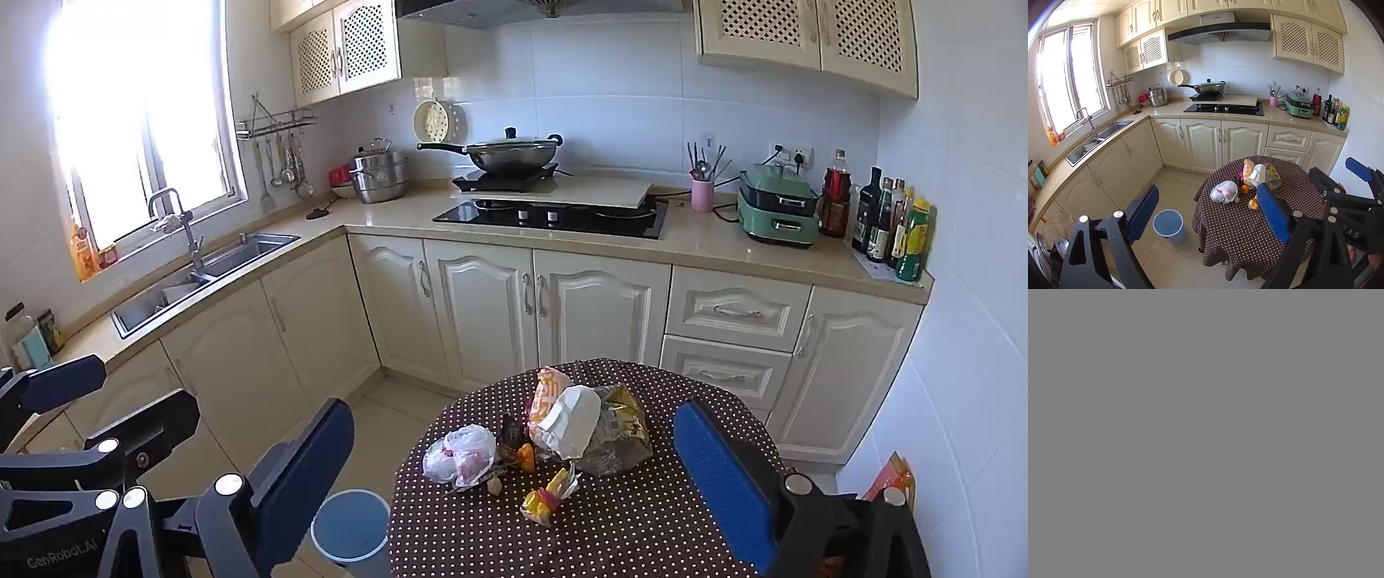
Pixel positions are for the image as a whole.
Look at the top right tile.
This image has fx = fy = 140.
Q: Given the white paper bag near x=1257, y=175 and the hob near x=1224, y=109, return the one closer to the camera.
A: the white paper bag
Q: At what distance from the camera does the green appliance near x=1298, y=107 appear, in cm?
A: ~95.0 centimetres
Q: how far between the blue bin near x=1170, y=225 and the wok near x=1209, y=87
(Unit: cm)
A: ~135.9 centimetres
Q: How much deeper does the white plastic bag near x=1224, y=192 sit in the image than the brown dotted cloth near x=1239, y=236, in cm?
A: ~13.1 centimetres
Q: Give me the range from the camera to the blue bin near x=1170, y=225. (Unit: cm)
A: ~105.2 centimetres
